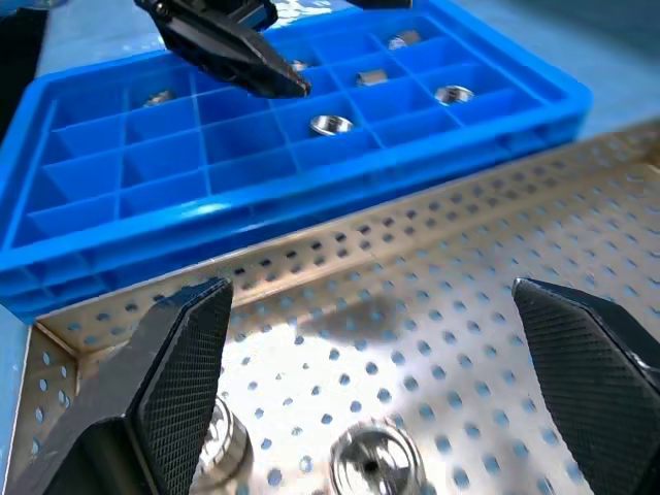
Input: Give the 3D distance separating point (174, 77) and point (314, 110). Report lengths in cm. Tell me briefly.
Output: Close to 13.8 cm.
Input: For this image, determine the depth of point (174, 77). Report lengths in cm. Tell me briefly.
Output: Roughly 35.1 cm.
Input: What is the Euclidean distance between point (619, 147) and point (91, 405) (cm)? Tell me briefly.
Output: Close to 32.0 cm.
